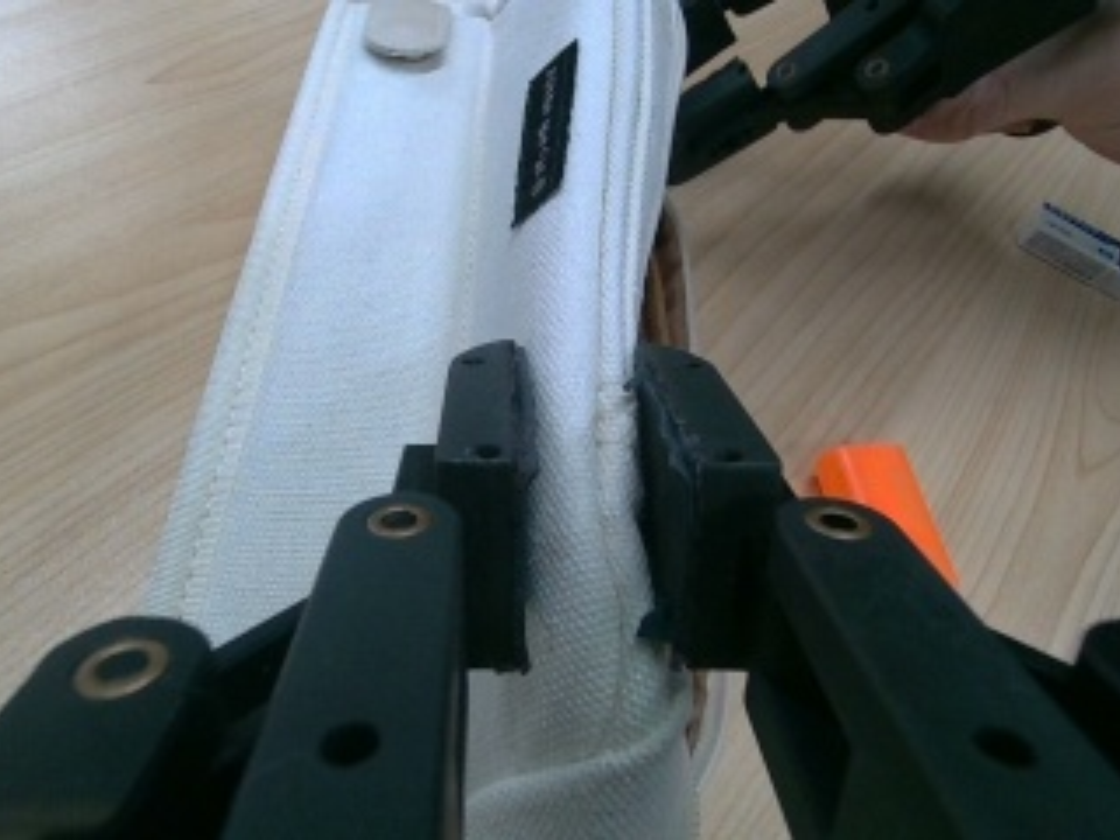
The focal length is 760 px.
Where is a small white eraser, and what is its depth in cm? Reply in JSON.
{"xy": [1079, 246], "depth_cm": 27.2}
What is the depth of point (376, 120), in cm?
21.5
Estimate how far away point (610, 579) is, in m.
0.095
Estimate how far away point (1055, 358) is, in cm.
25.6
